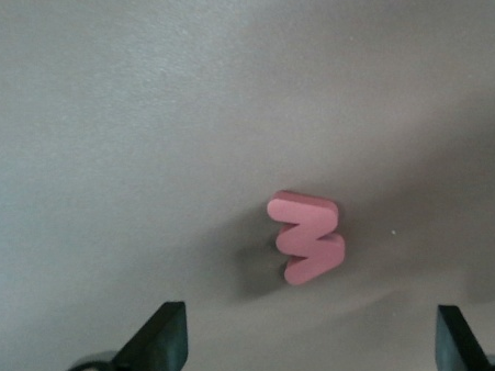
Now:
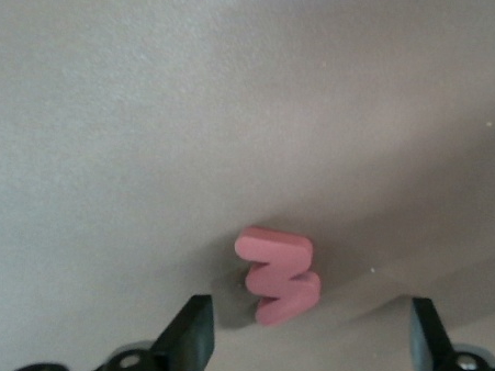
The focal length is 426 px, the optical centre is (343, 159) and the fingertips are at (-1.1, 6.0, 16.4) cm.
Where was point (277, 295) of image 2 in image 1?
[305, 255]
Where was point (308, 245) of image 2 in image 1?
[335, 208]
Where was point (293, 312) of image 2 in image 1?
[320, 270]
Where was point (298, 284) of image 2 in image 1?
[325, 244]
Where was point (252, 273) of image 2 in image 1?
[282, 234]
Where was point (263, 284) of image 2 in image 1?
[293, 244]
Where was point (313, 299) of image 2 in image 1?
[339, 258]
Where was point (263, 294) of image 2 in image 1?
[293, 254]
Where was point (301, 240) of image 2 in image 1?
[327, 203]
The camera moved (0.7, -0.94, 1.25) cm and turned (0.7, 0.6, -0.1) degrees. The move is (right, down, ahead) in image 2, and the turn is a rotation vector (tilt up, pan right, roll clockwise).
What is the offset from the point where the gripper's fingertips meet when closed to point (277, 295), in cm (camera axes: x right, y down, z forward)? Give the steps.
Same point in image 1: (305, 255)
Lens distortion: small
With the camera's turn undone = (305, 255) rotated by (-0.7, -0.6, 0.1) degrees = (300, 261)
Disparity in y = 261 - 295 = -34 px
Pixels from centre = 261 - 159 = 102 px
Depth = (focal length × move down - pixels from centre × move ahead) / disparity = (426 × (-0.94) - 102 × 1.25) / (-34) = (-400.44 - 127.5) / (-34) = -527.94 / (-34) = 15.5 cm
Right of the camera = (x - centre x) × depth / focal length = (277 - 343) × 15.5 / 426 = -2.4 cm
Down from the camera = (y - centre y) × depth / focal length = (295 - 159) × 15.5 / 426 = 4.9 cm
From the fingertips = (right, down, depth) - fingertips = (-2.4, 4.9, 15.5) - (-1.1, 6.0, 16.4) = (-1.3, -1.1, -0.9) cm
Between the fingers? maybe
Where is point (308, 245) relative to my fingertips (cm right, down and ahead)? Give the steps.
Same point in image 1: (335, 208)
Lens distortion: small
With the camera's turn undone = (335, 208) rotated by (-0.7, -0.6, 0.1) degrees = (330, 213)
Disparity in y = 213 - 245 = -32 px
Pixels from centre = 213 - 159 = 54 px
Depth = (focal length × move down - pixels from centre × move ahead) / disparity = (426 × (-0.94) - 54 × 1.25) / (-32) = (-400.44 - 67.5) / (-32) = -467.94 / (-32) = 14.6 cm
Right of the camera = (x - centre x) × depth / focal length = (308 - 343) × 14.6 / 426 = -1.2 cm
Down from the camera = (y - centre y) × depth / focal length = (245 - 159) × 14.6 / 426 = 2.9 cm
From the fingertips = (right, down, depth) - fingertips = (-1.2, 2.9, 14.6) - (-1.1, 6.0, 16.4) = (-0.1, -3.1, -1.8) cm
Between the fingers? no
